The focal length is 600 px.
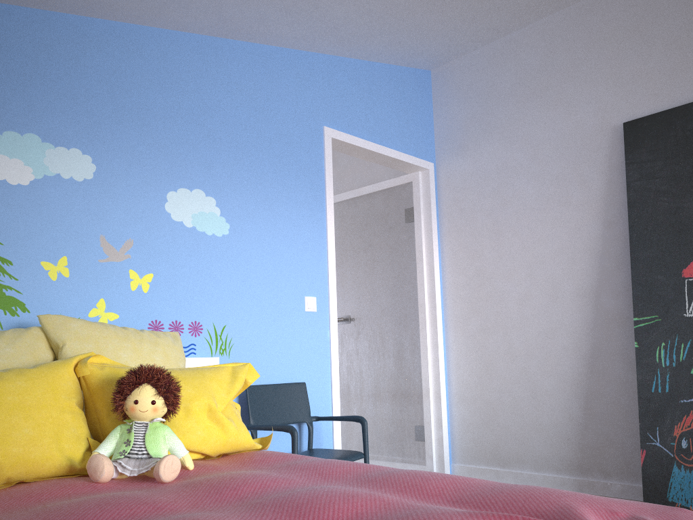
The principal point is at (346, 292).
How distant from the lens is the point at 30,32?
7.81 ft

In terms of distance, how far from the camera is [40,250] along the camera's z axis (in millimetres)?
2318

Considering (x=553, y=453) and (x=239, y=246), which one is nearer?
(x=239, y=246)

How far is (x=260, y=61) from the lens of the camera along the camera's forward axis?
10.5 feet

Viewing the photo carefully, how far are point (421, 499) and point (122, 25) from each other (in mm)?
2413

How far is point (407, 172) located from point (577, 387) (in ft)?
5.96

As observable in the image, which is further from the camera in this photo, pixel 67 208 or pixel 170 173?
pixel 170 173

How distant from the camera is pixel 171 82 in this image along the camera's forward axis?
2801 millimetres

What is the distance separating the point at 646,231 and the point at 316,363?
185 centimetres

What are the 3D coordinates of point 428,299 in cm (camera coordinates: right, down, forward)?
(56, 5, 408)

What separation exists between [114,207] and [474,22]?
2.34m

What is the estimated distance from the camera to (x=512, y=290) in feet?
12.2

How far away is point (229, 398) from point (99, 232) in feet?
3.23

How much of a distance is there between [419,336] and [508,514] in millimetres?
3031

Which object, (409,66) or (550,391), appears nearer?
(550,391)

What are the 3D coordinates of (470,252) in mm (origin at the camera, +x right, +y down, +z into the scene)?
(822, -270, 3966)

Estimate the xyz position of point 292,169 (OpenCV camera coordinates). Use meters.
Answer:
(-0.29, -0.67, 3.27)

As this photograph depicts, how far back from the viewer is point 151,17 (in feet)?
8.75

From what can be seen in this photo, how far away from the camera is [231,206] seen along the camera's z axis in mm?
2961

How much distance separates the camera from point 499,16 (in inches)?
138

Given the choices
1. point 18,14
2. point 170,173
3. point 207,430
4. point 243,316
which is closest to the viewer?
point 207,430

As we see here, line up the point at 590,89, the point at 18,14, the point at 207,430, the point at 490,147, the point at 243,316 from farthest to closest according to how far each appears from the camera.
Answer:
the point at 490,147 > the point at 590,89 > the point at 243,316 > the point at 18,14 > the point at 207,430

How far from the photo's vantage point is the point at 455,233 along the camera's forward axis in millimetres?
4066
